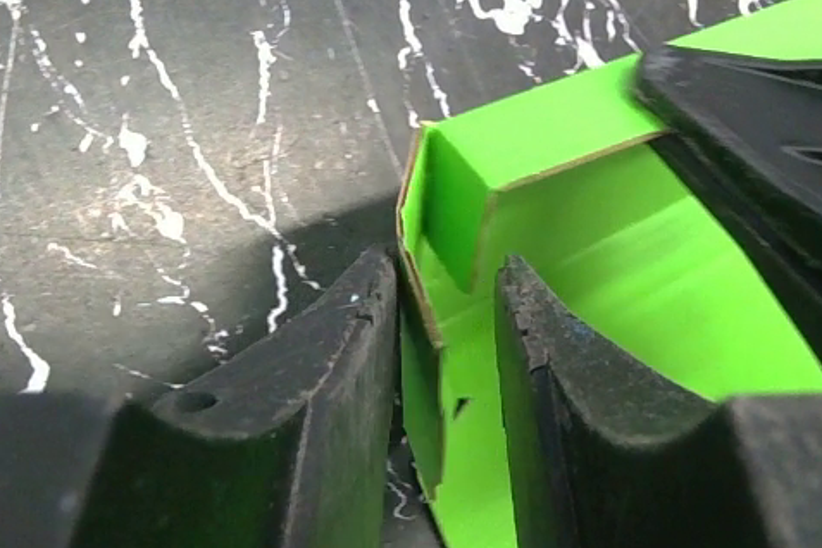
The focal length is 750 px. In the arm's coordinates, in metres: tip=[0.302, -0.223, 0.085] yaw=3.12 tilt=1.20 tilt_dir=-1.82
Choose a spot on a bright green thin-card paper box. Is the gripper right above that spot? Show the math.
Bright green thin-card paper box: at (514, 154)
Spot straight below the gripper: (320, 299)
Offset right in the image ≈ 0.007 m
Offset up in the image ≈ 0.021 m
Image right, in the arm's axes = (cos(yaw), sin(yaw)) = (cos(3.12), sin(3.12)) = (-1.000, 0.022)
Image up, in the arm's axes = (-sin(yaw), cos(yaw)) = (-0.022, -1.000)
Move = offset right × image right + offset up × image up = 0.007 × (-1.000, 0.022) + 0.021 × (-0.022, -1.000) = (-0.007, -0.021) m
Target = tip + move = (0.302, -0.223) + (-0.007, -0.021) = (0.295, -0.244) m
Distance to move = √((-0.007)² + (-0.021)²) = 0.022 m
Lined up (within 0.02 m)? 0.022 ≥ 0.02, so no
